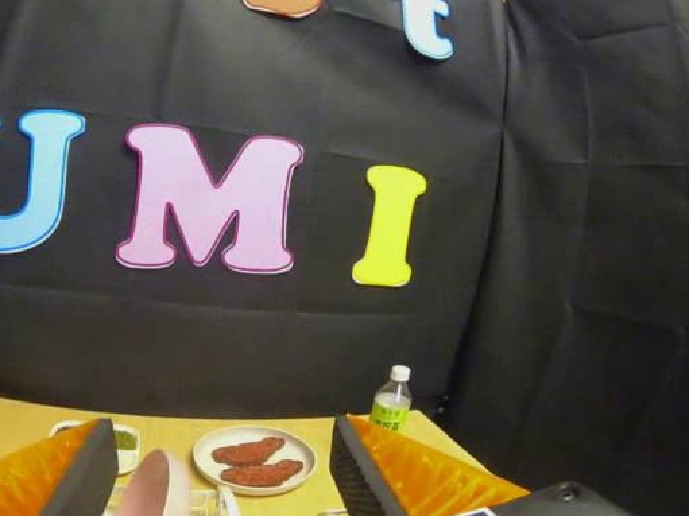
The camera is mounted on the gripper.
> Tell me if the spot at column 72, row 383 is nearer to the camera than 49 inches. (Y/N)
Y.
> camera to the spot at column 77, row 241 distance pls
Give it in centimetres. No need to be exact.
Approximately 69 centimetres.
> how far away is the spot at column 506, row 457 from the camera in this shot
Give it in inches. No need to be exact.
Approximately 37 inches.
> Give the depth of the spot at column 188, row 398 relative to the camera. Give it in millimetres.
Approximately 803 millimetres.
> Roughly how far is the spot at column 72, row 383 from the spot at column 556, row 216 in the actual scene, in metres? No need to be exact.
Approximately 1.14 metres.
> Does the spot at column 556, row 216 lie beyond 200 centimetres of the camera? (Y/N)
N.
